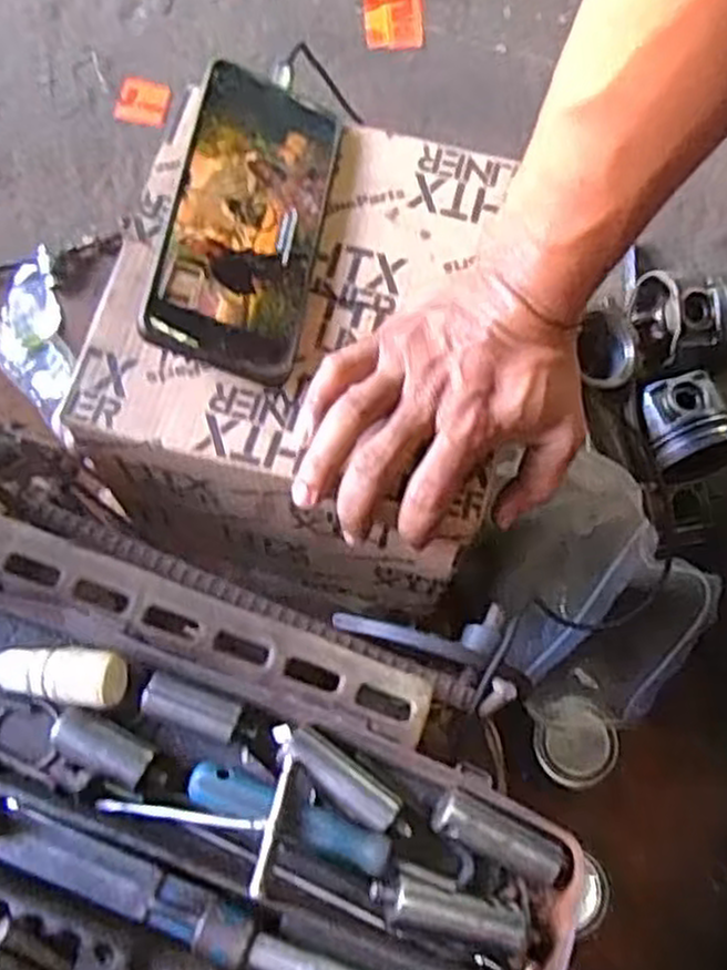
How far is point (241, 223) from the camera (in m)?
0.432
